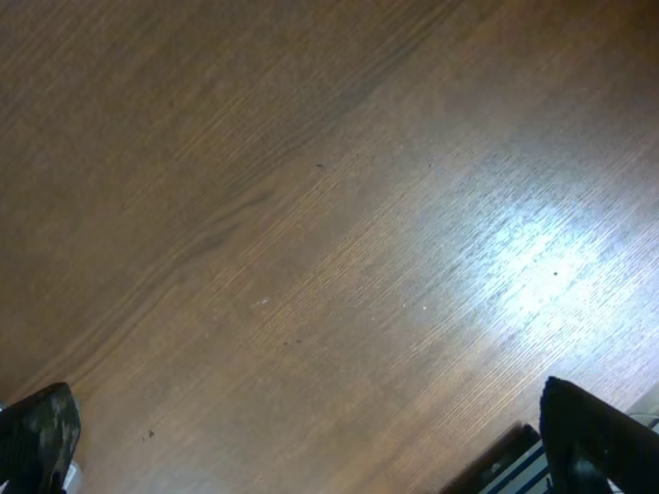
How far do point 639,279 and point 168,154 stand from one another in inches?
16.33

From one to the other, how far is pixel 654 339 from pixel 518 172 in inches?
8.20

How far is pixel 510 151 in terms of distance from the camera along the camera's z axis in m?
0.372

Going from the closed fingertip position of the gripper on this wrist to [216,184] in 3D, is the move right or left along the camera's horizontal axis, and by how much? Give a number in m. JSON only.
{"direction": "left", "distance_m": 0.080}

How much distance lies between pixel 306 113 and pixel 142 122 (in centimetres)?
12.5

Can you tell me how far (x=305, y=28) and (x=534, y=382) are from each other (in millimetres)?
361

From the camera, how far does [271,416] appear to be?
38.4cm

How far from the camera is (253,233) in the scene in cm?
35.2

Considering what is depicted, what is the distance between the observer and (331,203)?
1.172 feet

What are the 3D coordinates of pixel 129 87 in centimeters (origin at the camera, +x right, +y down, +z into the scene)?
(-14.8, -11.9, 31.7)

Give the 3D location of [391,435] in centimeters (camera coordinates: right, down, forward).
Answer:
(5.5, 17.0, 40.6)

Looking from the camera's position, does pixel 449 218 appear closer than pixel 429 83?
No

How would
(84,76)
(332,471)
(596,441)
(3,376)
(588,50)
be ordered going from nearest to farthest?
(596,441), (84,76), (3,376), (588,50), (332,471)

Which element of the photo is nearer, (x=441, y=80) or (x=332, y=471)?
(x=441, y=80)

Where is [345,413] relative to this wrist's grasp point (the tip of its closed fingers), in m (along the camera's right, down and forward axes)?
(0.021, 0.112, 0.300)

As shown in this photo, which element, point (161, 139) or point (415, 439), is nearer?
point (161, 139)

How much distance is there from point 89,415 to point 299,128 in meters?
0.295

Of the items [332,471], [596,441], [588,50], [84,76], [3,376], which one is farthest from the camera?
[332,471]

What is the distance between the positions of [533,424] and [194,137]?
0.302 m

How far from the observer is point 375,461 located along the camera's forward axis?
40.9 centimetres

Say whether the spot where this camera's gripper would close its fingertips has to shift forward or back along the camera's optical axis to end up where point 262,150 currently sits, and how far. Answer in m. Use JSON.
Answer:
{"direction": "forward", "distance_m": 0.247}

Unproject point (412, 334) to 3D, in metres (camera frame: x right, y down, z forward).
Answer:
(0.070, 0.075, 0.390)

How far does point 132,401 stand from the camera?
14.28 inches

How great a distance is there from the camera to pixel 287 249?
359 mm

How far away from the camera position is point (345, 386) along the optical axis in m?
0.390

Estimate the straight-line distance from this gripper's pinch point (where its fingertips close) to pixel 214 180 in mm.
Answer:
272

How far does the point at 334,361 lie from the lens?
383 mm
